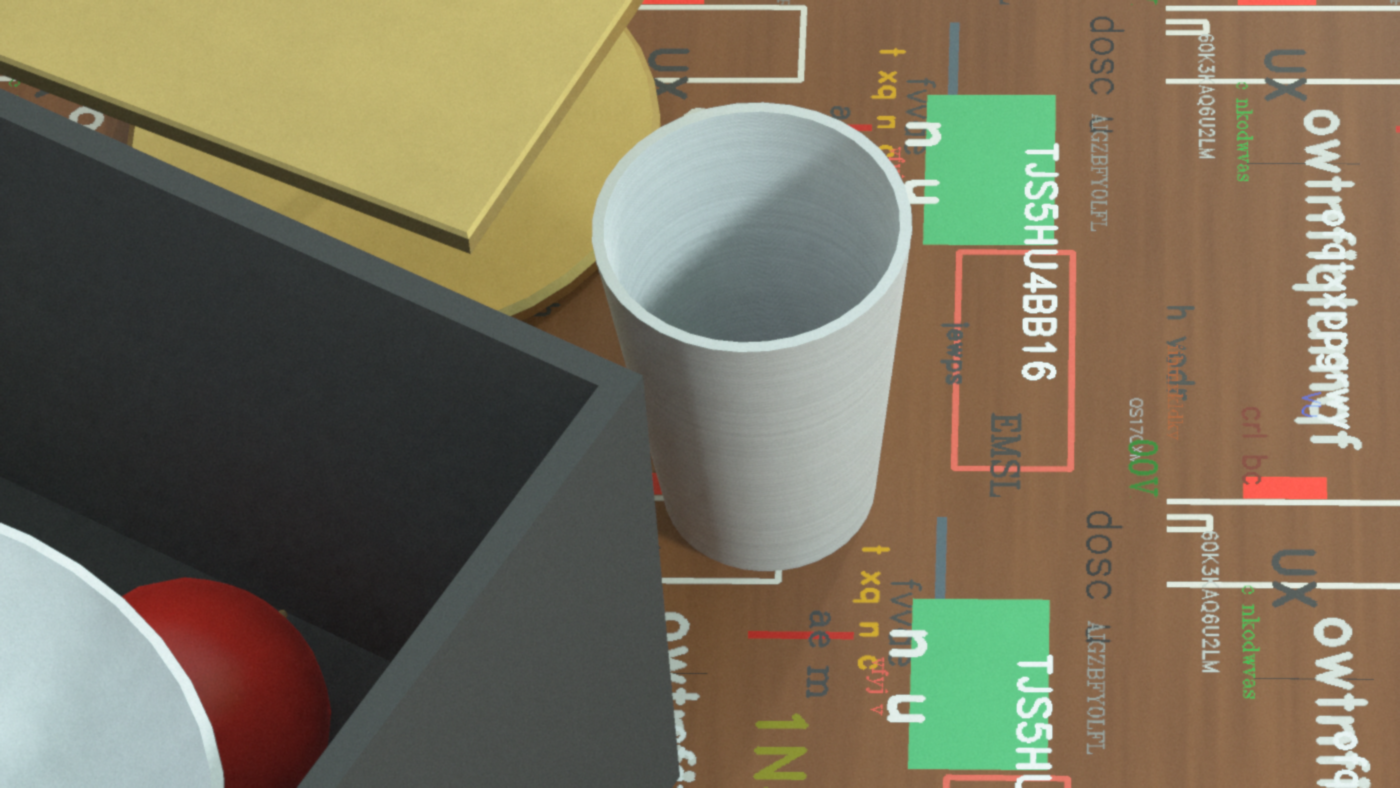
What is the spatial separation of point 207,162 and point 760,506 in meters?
0.213

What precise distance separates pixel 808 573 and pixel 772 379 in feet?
0.319

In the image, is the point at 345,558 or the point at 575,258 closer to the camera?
the point at 345,558

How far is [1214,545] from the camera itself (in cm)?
161.7

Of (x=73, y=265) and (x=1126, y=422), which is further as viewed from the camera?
(x=1126, y=422)

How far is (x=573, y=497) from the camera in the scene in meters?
1.437

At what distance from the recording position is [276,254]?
148.1 cm

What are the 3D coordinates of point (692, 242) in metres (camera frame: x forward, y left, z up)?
(1.599, 0.002, 0.040)

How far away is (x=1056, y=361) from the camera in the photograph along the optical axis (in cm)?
165.7

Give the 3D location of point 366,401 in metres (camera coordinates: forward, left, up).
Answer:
(1.510, 0.082, -0.002)

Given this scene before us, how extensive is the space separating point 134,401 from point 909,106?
261 mm

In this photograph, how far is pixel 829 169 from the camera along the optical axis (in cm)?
157.8

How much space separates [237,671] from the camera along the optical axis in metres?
1.522

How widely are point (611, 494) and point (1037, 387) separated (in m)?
0.225

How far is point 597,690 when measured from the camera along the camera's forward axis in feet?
4.929

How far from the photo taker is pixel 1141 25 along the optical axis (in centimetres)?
172.8

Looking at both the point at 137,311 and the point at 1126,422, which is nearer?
the point at 137,311

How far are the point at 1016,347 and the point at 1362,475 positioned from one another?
10.2 cm

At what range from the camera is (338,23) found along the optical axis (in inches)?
60.43

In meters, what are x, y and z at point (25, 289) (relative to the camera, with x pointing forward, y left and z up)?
(1.563, 0.172, 0.027)

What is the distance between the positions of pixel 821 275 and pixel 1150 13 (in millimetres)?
174
